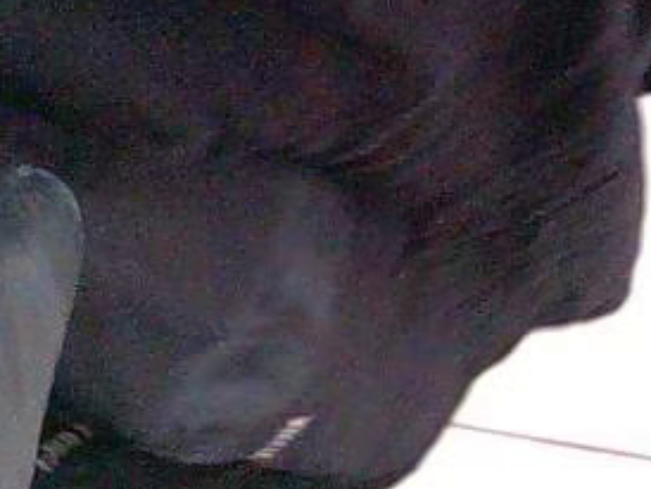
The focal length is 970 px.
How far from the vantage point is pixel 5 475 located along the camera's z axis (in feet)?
0.267

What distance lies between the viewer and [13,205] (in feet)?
0.289

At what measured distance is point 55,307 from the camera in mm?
94

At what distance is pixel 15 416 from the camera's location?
8.3 cm

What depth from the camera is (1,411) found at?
8.0 centimetres
